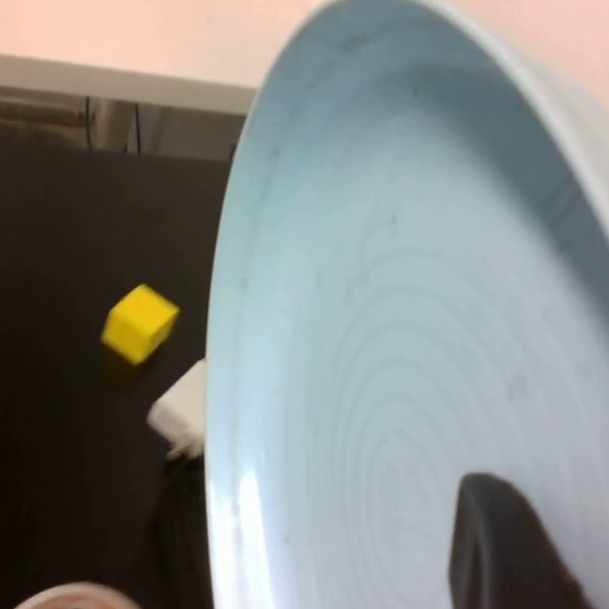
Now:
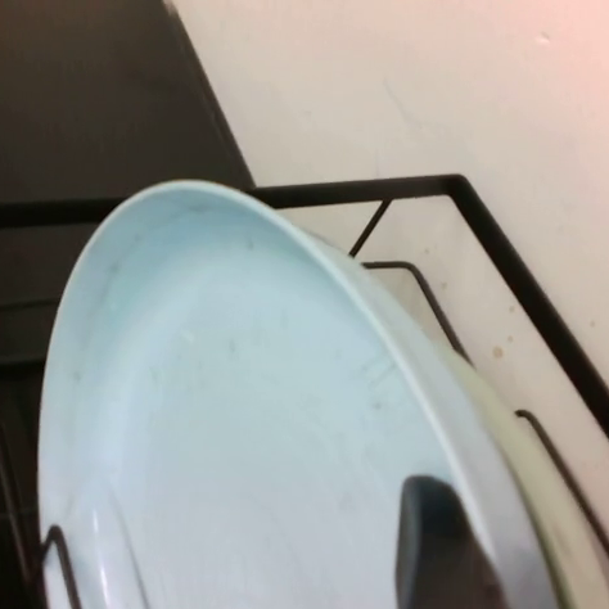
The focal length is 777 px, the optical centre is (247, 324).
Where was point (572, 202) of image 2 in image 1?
out of view
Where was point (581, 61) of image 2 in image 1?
out of view
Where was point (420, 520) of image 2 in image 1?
on the gripper
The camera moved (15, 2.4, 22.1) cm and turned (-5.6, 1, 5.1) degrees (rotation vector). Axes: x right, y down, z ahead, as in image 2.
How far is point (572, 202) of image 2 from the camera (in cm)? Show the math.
In image 1: out of view, so can't triangulate
Depth ≈ 32.3 cm
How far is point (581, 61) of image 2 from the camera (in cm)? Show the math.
In image 1: out of view, so can't triangulate
Depth ≈ 30.8 cm
